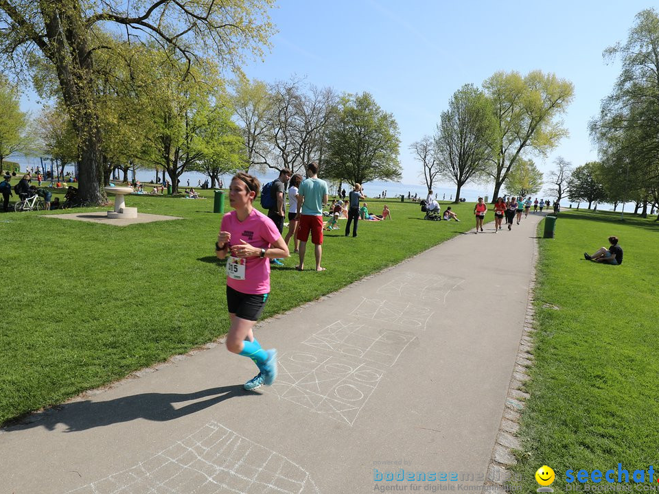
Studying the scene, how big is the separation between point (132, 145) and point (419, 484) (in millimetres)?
24416

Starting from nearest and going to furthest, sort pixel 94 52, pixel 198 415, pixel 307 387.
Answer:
pixel 198 415 → pixel 307 387 → pixel 94 52

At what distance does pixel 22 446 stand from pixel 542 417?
4131mm

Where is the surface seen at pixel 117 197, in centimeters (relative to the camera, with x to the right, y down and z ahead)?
(-757, -178, 1340)

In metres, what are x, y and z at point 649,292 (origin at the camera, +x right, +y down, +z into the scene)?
(7.43, 1.06, 8.89)

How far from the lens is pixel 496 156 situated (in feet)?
161

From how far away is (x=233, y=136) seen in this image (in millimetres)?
38110

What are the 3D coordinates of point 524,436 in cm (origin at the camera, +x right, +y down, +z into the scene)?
(160, 156, 314)

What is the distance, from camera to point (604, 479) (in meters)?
2.72

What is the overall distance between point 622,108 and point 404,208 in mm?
24878

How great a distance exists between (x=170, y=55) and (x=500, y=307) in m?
18.3

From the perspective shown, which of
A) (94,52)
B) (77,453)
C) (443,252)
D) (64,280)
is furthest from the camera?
(94,52)

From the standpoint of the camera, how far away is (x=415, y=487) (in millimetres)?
2574

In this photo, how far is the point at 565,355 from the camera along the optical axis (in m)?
4.79

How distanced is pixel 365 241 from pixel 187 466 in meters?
11.2

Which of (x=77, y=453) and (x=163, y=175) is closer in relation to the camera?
(x=77, y=453)

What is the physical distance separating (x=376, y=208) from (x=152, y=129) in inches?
701

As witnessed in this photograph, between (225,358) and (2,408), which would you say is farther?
(225,358)

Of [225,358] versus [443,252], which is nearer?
[225,358]

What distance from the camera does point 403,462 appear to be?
9.08 feet

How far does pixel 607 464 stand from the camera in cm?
287

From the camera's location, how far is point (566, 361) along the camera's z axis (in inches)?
182

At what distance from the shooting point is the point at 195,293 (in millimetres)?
6198
